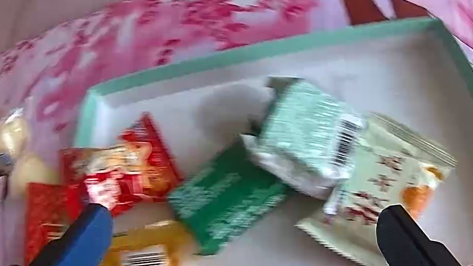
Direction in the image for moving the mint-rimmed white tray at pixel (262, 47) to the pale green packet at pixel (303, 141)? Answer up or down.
down

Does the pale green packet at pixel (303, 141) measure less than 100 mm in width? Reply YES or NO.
YES.

